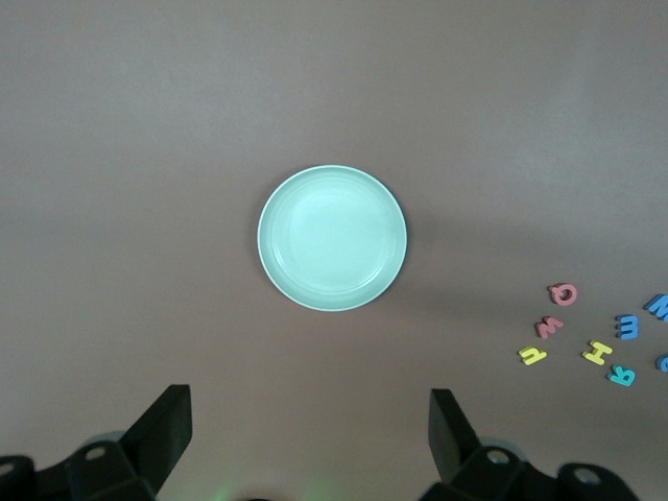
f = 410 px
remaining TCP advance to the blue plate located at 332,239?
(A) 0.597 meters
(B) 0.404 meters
(B)
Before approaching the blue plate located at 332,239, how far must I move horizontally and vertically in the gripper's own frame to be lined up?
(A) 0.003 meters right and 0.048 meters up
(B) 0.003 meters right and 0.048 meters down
(A)
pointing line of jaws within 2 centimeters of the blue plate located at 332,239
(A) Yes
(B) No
(B)
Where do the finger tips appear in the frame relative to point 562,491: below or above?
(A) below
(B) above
(B)
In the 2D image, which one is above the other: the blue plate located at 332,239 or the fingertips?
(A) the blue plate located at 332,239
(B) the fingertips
(A)
